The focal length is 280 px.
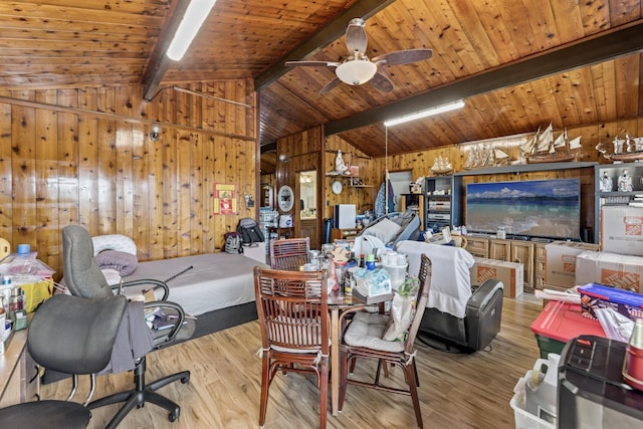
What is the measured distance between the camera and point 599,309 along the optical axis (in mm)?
1202

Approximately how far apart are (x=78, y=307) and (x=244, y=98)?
14.9ft

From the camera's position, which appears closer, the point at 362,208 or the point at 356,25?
the point at 356,25

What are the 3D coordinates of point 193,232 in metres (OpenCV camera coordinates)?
(-2.10, 0.30, 4.60)

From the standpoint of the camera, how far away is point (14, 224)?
10.7 ft

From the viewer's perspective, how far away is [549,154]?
448 centimetres

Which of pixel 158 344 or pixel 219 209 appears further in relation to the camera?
pixel 219 209

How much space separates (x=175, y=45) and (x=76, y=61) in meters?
1.31

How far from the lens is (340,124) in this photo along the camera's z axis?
6.13m

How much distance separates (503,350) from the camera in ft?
8.71

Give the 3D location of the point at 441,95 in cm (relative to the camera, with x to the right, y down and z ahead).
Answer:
(183, -181, 429)

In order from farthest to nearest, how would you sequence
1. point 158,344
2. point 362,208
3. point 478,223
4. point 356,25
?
point 362,208
point 478,223
point 356,25
point 158,344

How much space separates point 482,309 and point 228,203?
410 centimetres

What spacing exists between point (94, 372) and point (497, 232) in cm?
561

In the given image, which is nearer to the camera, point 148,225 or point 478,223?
point 148,225

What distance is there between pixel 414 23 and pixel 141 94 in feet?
12.6

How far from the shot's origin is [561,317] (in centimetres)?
128

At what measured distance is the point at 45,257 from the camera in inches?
136

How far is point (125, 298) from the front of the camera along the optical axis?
1.42 metres

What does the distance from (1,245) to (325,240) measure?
5.09m

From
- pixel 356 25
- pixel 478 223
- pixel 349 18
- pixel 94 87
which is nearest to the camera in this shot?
pixel 356 25

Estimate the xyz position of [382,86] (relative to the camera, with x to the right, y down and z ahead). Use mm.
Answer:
(689, -1446, 3182)

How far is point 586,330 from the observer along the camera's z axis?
3.82 feet
